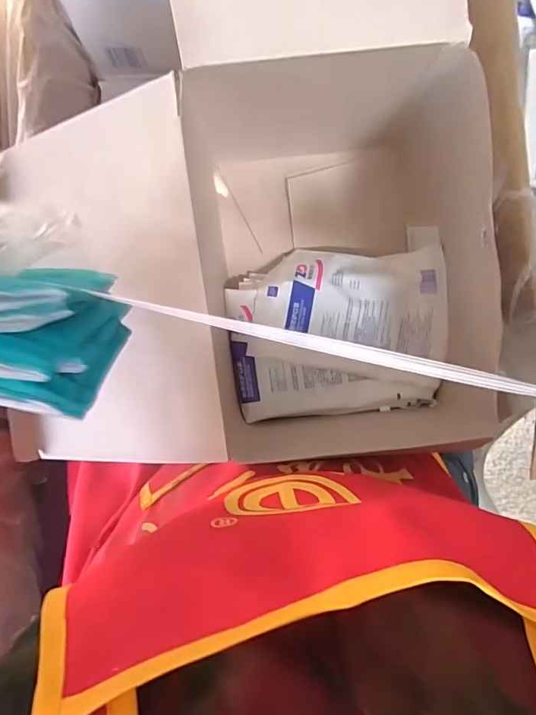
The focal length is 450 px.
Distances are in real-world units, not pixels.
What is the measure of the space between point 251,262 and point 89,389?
0.298 meters

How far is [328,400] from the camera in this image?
43.7cm

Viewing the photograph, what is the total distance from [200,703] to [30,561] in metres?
0.451

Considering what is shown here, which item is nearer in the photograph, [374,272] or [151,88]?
[151,88]

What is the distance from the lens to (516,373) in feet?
1.607

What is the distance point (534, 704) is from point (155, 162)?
33.7 cm

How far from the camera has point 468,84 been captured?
29.8 centimetres

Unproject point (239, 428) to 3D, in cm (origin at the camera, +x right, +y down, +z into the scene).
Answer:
(-2.6, 6.8, 42.4)

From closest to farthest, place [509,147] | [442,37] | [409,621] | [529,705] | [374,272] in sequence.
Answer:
1. [529,705]
2. [409,621]
3. [442,37]
4. [374,272]
5. [509,147]

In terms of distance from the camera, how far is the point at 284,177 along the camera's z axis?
0.472m

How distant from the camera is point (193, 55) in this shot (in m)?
0.289

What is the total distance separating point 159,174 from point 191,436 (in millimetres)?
181

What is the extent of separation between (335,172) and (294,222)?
64mm

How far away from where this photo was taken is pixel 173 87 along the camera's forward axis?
29.4 centimetres

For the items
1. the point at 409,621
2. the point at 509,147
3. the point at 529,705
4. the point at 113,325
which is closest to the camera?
the point at 529,705

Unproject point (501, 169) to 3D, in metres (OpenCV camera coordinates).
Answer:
(0.268, -0.215, 0.510)

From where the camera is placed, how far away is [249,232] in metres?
0.482

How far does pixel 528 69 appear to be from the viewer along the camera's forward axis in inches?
21.07

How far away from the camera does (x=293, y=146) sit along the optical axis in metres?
0.462

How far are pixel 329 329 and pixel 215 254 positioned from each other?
14.7 centimetres

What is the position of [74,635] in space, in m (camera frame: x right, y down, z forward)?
(-0.076, 0.109, 0.175)

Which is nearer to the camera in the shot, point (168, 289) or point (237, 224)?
point (168, 289)

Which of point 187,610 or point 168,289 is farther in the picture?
point 168,289
